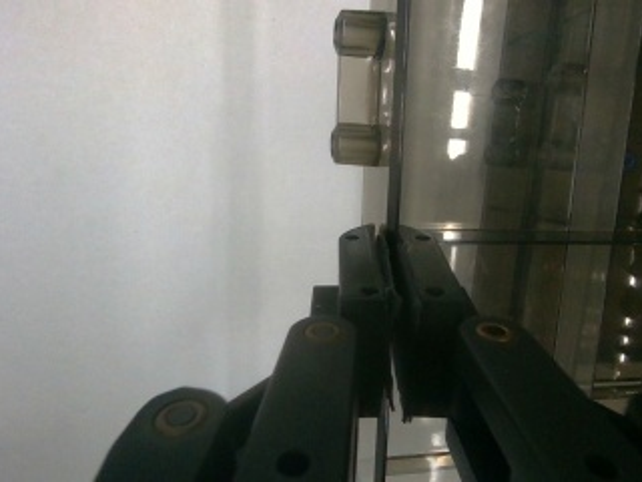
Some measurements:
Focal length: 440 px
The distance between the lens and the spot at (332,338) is 6.9 cm.
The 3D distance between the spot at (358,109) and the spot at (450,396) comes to 5.7 cm.
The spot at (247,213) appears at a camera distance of 18.6 cm.
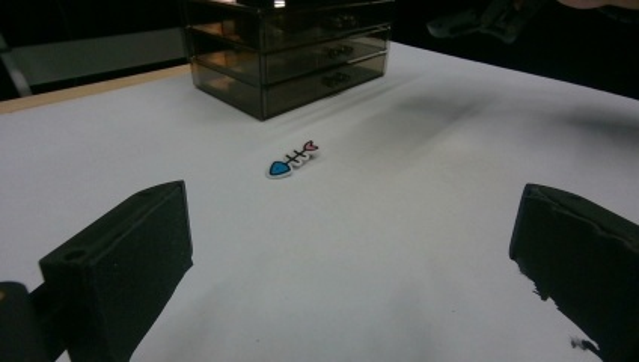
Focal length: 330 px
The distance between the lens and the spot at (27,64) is 134.5 cm.
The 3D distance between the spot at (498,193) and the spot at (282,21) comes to 24.3 cm.
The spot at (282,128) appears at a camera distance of 33.1 cm.
